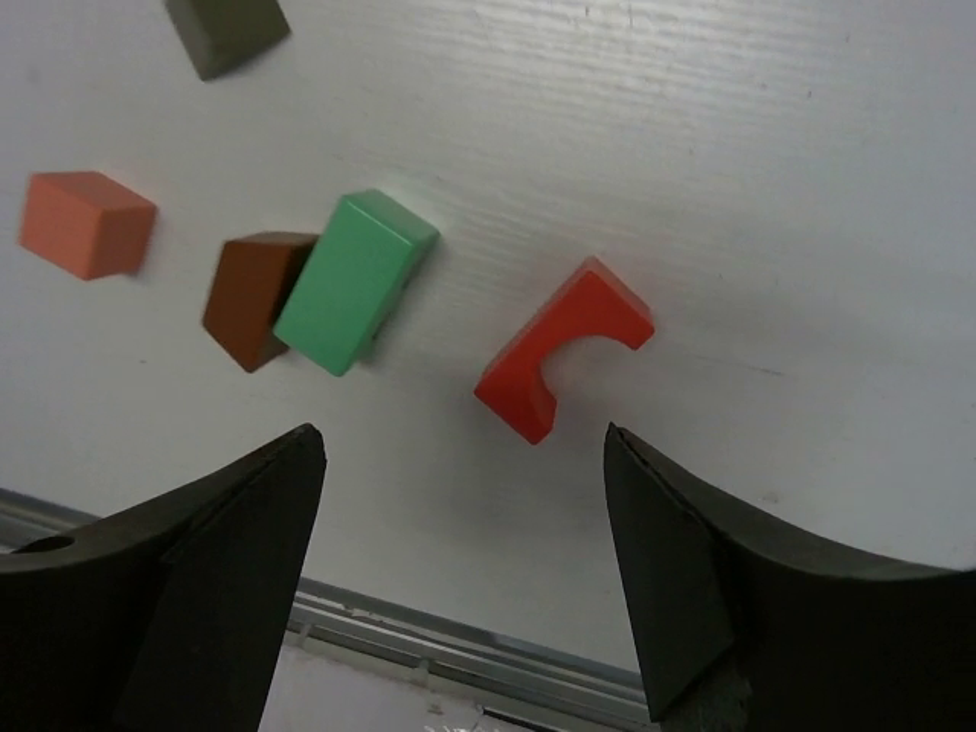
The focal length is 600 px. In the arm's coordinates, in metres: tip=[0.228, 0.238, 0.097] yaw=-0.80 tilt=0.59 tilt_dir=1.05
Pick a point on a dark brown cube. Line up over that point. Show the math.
Dark brown cube: at (260, 267)
Where the gripper would land: (502, 367)
Offset right in the picture ≈ -0.085 m
Offset up in the picture ≈ 0.032 m
Picture right, in the arm's axes = (cos(yaw), sin(yaw)) = (cos(-0.80), sin(-0.80)) = (0.697, -0.717)
Picture up, in the arm's axes = (-sin(yaw), cos(yaw)) = (0.717, 0.697)
Move = offset right · picture right + offset up · picture up = -0.085 · (0.697, -0.717) + 0.032 · (0.717, 0.697) = (-0.036, 0.083) m
New position = tip + move = (0.228, 0.238) + (-0.036, 0.083) = (0.192, 0.321) m
Length of the move = √((-0.036)² + 0.083²) = 0.090 m
Lined up already (within 0.02 m)? 0.090 ≥ 0.02, so no
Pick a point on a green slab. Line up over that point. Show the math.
Green slab: at (368, 252)
Where the gripper would land: (502, 367)
Offset right in the picture ≈ -0.044 m
Offset up in the picture ≈ 0.039 m
Picture right, in the arm's axes = (cos(yaw), sin(yaw)) = (cos(-0.80), sin(-0.80)) = (0.697, -0.717)
Picture up, in the arm's axes = (-sin(yaw), cos(yaw)) = (0.717, 0.697)
Move = offset right · picture right + offset up · picture up = -0.044 · (0.697, -0.717) + 0.039 · (0.717, 0.697) = (-0.003, 0.059) m
New position = tip + move = (0.228, 0.238) + (-0.003, 0.059) = (0.225, 0.297) m
Length of the move = √((-0.003)² + 0.059²) = 0.059 m
Lined up already (within 0.02 m)? 0.059 ≥ 0.02, so no
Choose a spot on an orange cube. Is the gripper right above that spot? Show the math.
Orange cube: at (86, 221)
Where the gripper would land: (502, 367)
Offset right in the picture ≈ -0.151 m
Offset up in the picture ≈ 0.048 m
Picture right, in the arm's axes = (cos(yaw), sin(yaw)) = (cos(-0.80), sin(-0.80)) = (0.697, -0.717)
Picture up, in the arm's axes = (-sin(yaw), cos(yaw)) = (0.717, 0.697)
Move = offset right · picture right + offset up · picture up = -0.151 · (0.697, -0.717) + 0.048 · (0.717, 0.697) = (-0.071, 0.142) m
New position = tip + move = (0.228, 0.238) + (-0.071, 0.142) = (0.157, 0.380) m
Length of the move = √((-0.071)² + 0.142²) = 0.159 m
Lined up (within 0.02 m)? 0.159 ≥ 0.02, so no
